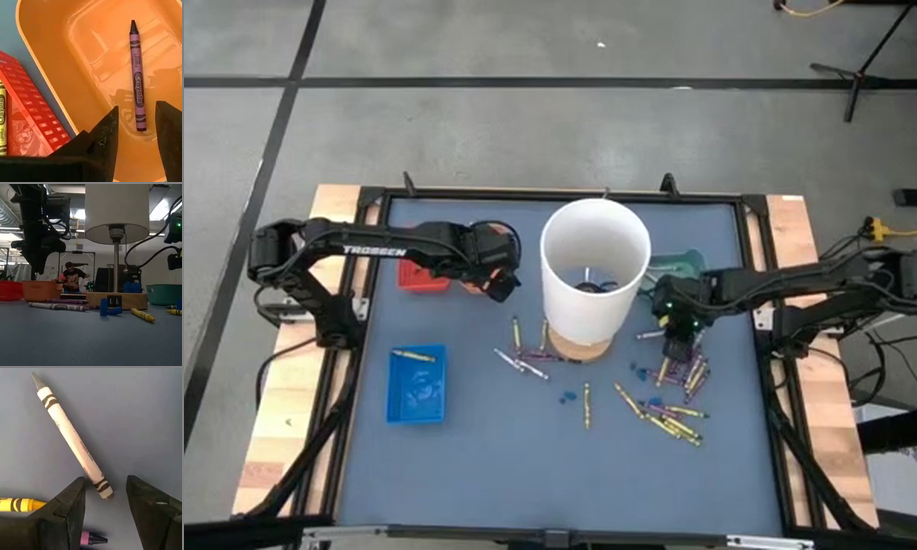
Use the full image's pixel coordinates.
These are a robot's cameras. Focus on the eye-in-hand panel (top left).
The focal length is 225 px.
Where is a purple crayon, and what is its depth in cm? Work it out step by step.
Pixel: (134, 78)
Edges: (133, 20), (141, 131)
Size in pixels = √((141 - 133)² + (131 - 20)²) = 111 px
Physical size ≈ 9.4 cm
Distance from the camera = focal length × physical size / size in pixels = 225 × 9.4 / 111 = 19.1 cm
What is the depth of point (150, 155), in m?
0.171
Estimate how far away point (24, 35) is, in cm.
15.3
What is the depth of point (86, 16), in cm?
20.6
